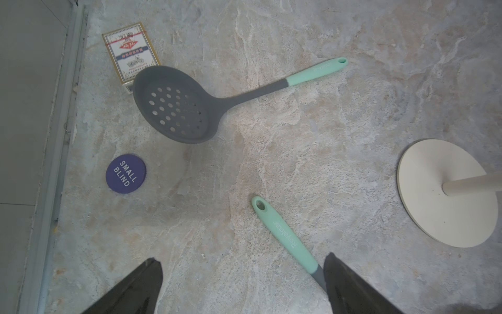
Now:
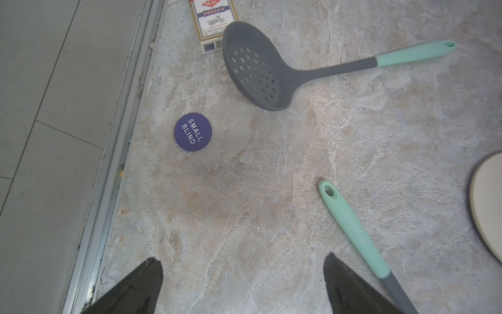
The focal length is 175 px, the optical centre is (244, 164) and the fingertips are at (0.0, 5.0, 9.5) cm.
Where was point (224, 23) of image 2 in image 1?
[144, 63]
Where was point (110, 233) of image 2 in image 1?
[46, 298]
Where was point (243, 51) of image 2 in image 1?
[163, 91]
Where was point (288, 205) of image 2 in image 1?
[228, 225]
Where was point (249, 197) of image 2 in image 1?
[190, 226]
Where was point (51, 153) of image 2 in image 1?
out of view
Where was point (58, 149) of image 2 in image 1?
out of view
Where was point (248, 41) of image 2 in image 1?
[166, 81]
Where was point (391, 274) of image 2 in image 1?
[319, 267]
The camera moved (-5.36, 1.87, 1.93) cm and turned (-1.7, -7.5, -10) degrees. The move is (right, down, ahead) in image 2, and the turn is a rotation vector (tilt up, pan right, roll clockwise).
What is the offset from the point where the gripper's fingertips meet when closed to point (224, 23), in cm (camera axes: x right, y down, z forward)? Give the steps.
Match in image 1: (144, 63)
Lens distortion: small
With the camera's turn undone = (144, 63) rotated by (1.7, 7.5, 10) degrees = (189, 49)
Shift in x = 189 - 224 = -35 px
Pixels from centre = 189 - 244 = -55 px
Depth = (focal length * move right - pixels from centre * move ahead) / shift = (175 * (-5.36) - (-55) * 1.93) / (-35) = (-938 - (-106.15)) / (-35) = -831.85 / (-35) = 23.8 cm
Right of the camera ~ -2.6 cm
Down from the camera ~ -17.9 cm
Offset = (right, down, depth) - fingertips = (-2.6, -17.9, 23.8) - (0.0, 5.0, 9.5) = (-2.6, -22.9, 14.3) cm
If I closed now, would that point be between the fingertips? no
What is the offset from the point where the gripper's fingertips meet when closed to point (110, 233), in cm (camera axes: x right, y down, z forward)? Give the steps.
Match in image 1: (46, 298)
Lens distortion: small
With the camera's turn undone = (46, 298) rotated by (1.7, 7.5, 10) degrees = (78, 245)
Shift in x = 78 - 110 = -32 px
Pixels from centre = 78 - 244 = -166 px
Depth = (focal length * move right - pixels from centre * move ahead) / shift = (175 * (-5.36) - (-166) * 1.93) / (-32) = (-938 - (-320.38)) / (-32) = -617.62 / (-32) = 19.3 cm
Right of the camera ~ -14.6 cm
Down from the camera ~ 7.1 cm
Offset = (right, down, depth) - fingertips = (-14.6, 7.1, 19.3) - (0.0, 5.0, 9.5) = (-14.6, 2.1, 9.8) cm
If I closed now, would that point be between the fingertips? no
